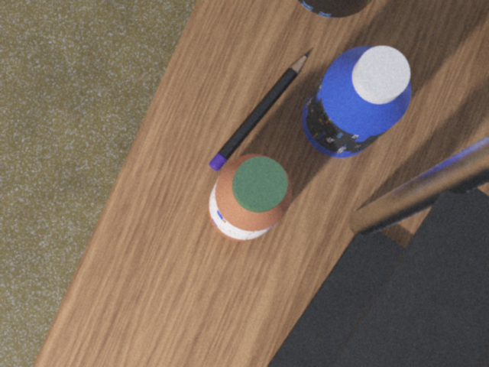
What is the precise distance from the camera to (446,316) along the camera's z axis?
0.449 m

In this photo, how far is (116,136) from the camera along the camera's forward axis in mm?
1478

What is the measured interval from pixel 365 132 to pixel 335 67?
0.138 feet

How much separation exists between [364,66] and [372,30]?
14.2 cm

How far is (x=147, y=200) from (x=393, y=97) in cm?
18.6

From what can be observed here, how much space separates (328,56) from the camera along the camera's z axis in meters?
0.675

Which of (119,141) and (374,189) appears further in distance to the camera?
(119,141)

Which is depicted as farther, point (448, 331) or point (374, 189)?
point (374, 189)

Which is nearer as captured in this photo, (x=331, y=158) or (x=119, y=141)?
(x=331, y=158)

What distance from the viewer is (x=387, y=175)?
26.24 inches

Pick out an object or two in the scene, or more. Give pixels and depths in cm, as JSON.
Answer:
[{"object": "pencil", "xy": [257, 115], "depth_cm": 65.6}]

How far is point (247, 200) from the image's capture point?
54.6 centimetres

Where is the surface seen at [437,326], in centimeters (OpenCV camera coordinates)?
(8.7, 6.4, 44.7)

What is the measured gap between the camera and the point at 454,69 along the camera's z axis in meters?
0.683

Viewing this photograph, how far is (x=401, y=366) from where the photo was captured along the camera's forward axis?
1.453 feet

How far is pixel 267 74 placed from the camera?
26.32 inches

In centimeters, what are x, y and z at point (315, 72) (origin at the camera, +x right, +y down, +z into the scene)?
(4.8, -7.5, 67.2)

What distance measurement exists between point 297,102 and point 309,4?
6.6 centimetres
